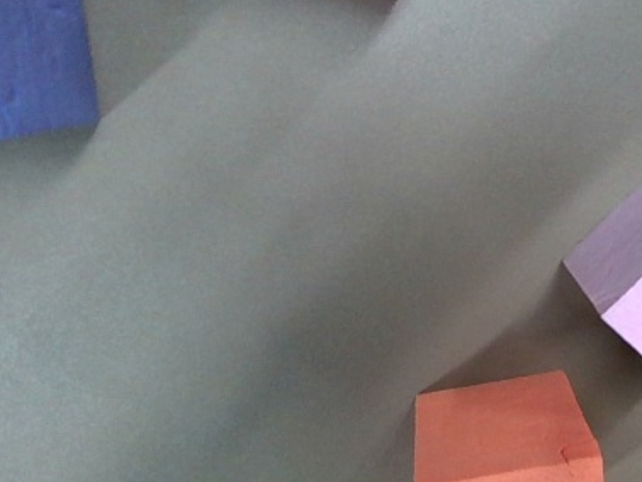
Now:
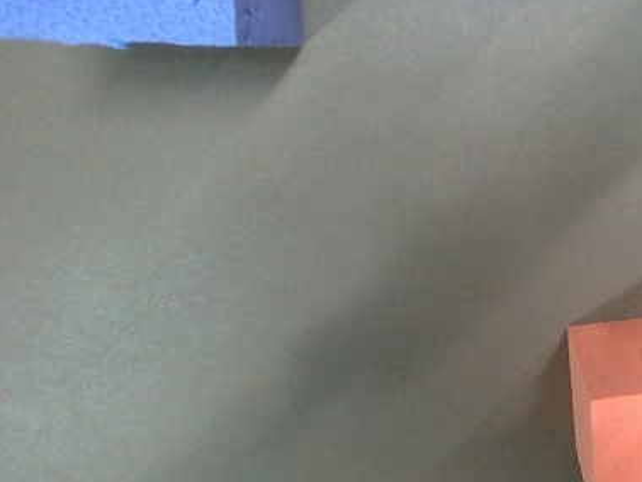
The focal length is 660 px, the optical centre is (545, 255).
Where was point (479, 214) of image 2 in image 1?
[312, 287]
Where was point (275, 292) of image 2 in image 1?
[94, 378]
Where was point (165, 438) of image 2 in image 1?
out of view
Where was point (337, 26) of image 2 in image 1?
[137, 99]
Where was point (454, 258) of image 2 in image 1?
[288, 333]
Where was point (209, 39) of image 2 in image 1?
out of view
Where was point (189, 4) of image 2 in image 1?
out of view
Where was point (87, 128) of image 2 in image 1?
out of view
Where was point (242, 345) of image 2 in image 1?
[59, 435]
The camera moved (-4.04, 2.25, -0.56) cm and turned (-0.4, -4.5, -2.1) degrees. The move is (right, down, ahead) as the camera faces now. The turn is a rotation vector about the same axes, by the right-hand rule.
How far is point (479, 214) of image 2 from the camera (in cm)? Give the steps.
Same point in image 1: (312, 287)
Lens distortion: small
Without the rotation = (312, 287) rotated by (0.4, 4.5, 2.1) degrees = (368, 274)
Shift in x = 368 - 479 = -111 px
Pixels from centre = 368 - 545 = -177 px
Depth = (focal length * move right - pixels from centre * move ahead) / shift = (660 * (-4.04) - (-177) * (-0.56)) / (-111) = (-2666.4 - 99.12) / (-111) = -2765.52 / (-111) = 24.9 cm
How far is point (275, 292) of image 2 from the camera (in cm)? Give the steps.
Same point in image 1: (94, 378)
Lens distortion: small
Without the rotation = (94, 378) rotated by (0.4, 4.5, 2.1) degrees = (163, 353)
Shift in x = 163 - 275 = -112 px
Pixels from centre = 163 - 545 = -382 px
Depth = (focal length * move right - pixels from centre * move ahead) / shift = (660 * (-4.04) - (-382) * (-0.56)) / (-112) = (-2666.4 - 213.92) / (-112) = -2880.32 / (-112) = 25.7 cm
